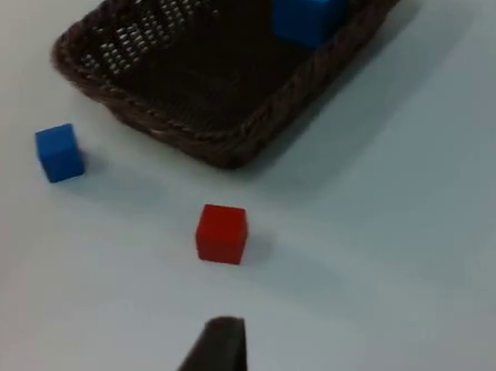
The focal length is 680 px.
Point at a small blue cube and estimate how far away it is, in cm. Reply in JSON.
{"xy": [57, 144], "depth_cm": 50.7}
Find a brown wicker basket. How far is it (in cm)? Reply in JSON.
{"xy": [180, 54], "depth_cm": 59.9}
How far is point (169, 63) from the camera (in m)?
0.591
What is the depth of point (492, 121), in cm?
55.0
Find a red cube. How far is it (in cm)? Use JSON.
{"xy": [222, 230], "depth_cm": 45.1}
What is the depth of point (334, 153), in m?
0.532
